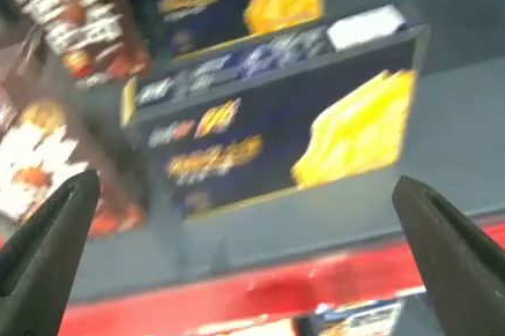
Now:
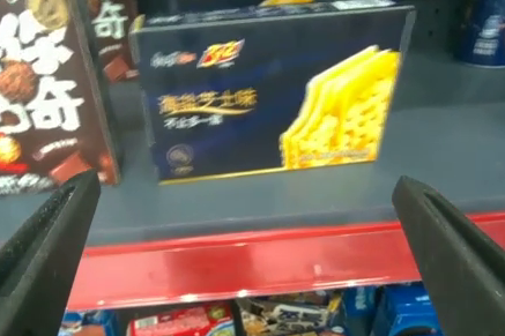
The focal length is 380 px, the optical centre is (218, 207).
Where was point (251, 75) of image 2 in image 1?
[254, 126]
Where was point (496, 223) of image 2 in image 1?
out of view
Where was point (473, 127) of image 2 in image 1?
out of view
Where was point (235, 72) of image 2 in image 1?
[236, 127]
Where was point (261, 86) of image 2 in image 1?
[267, 130]
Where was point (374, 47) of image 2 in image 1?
[385, 73]
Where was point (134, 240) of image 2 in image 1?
[171, 286]
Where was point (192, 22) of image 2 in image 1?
[184, 95]
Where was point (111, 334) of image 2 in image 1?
hidden
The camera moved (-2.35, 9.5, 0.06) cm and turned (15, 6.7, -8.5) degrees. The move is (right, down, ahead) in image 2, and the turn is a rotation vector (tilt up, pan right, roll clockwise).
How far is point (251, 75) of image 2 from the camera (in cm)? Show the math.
In image 1: (254, 126)
Lens distortion: small
Corrected for the turn = (254, 126) rotated by (-15, -6.7, 8.5) degrees = (213, 229)
Disparity in y = 229 - 75 = 154 px
Pixels from centre = 229 - 207 = 22 px
Depth = (focal length * move down - pixels from centre * move ahead) / disparity = (380 * 9.5 - 22 * 0.06) / 154 = (3610 - 1.32) / 154 = 3608.68 / 154 = 23.4 cm
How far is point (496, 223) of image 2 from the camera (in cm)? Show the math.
In image 1: out of view, so can't triangulate
Depth: about 24.5 cm
